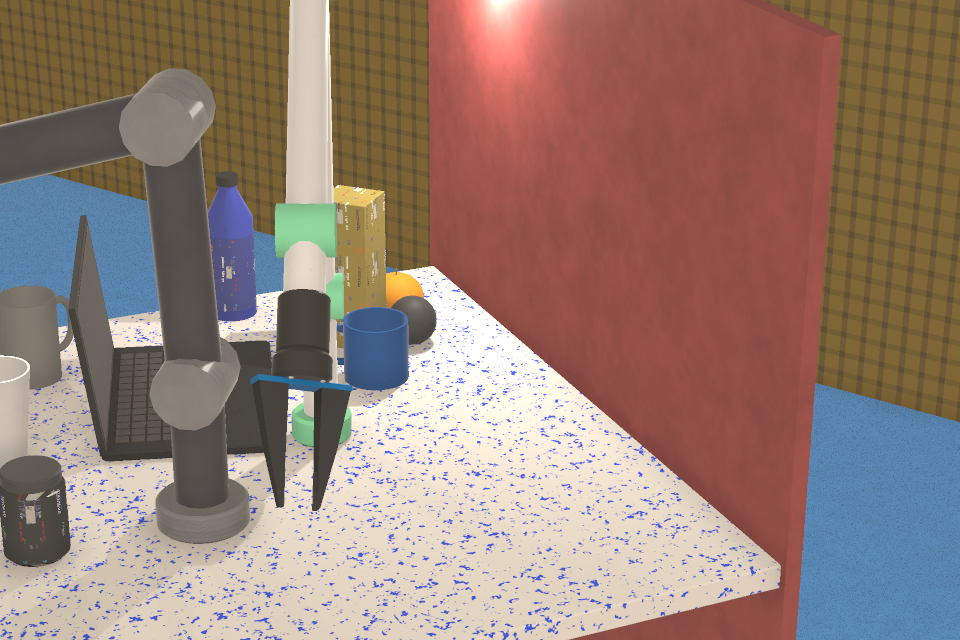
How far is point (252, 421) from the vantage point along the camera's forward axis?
100.27 inches

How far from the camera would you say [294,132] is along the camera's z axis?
2.166 m

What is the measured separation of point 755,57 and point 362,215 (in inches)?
28.58

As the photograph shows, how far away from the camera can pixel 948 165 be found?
4.424 metres

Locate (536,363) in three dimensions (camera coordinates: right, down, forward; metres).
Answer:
(0.075, 0.058, 2.738)

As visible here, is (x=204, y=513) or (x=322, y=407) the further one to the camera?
(x=204, y=513)

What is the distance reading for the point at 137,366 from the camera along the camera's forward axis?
269.3 centimetres

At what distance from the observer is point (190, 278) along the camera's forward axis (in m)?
2.186

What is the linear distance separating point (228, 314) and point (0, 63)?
11.443 feet

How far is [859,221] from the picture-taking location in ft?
15.073

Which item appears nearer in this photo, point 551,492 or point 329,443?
point 329,443

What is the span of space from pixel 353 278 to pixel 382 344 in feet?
0.451

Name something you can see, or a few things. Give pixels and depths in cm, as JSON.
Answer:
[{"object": "mug", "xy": [375, 348], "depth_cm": 263.6}, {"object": "bottle", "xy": [232, 251], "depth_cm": 282.3}]

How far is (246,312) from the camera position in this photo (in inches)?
112.87

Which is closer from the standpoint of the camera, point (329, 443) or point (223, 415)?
point (329, 443)

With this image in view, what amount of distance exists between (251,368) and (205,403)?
0.468m

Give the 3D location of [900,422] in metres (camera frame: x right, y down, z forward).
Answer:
(0.943, 0.230, 4.610)

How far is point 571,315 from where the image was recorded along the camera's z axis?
104.04 inches
